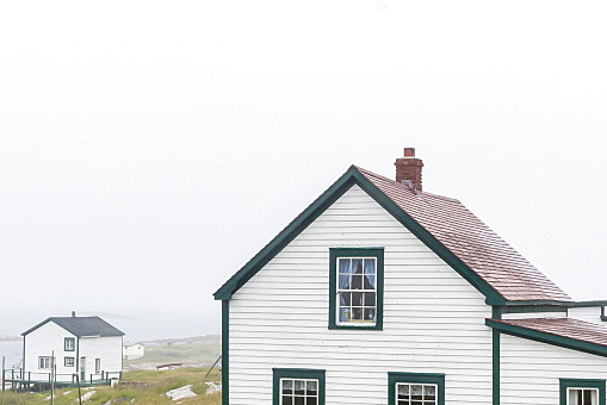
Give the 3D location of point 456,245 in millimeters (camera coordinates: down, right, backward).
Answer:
(1004, 3421, -22092)

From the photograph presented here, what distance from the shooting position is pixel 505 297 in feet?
67.8

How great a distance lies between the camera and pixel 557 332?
20.1m

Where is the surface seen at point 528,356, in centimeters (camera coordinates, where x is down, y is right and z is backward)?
(322, 464, -2024)

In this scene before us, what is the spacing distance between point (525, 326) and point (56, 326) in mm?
59741

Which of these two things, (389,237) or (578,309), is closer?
(389,237)

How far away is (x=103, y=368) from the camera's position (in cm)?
7540

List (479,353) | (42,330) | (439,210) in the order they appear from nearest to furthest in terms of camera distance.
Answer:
(479,353)
(439,210)
(42,330)

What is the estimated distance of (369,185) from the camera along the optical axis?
2167 cm

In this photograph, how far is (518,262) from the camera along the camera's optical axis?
25502mm

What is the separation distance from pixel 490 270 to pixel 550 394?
3.32m

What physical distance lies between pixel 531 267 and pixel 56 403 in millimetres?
44278

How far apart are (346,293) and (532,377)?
440 centimetres

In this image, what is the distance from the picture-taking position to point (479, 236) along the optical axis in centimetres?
2531

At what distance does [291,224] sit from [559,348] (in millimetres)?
6392

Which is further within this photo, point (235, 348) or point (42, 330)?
point (42, 330)

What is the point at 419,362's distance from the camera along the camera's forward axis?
21131 millimetres

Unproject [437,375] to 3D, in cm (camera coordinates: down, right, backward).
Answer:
(377, 287, -2093)

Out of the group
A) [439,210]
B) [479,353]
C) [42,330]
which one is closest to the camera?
[479,353]

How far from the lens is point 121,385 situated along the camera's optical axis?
7088 centimetres

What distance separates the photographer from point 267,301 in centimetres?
2234

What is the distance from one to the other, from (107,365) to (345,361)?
57.9m
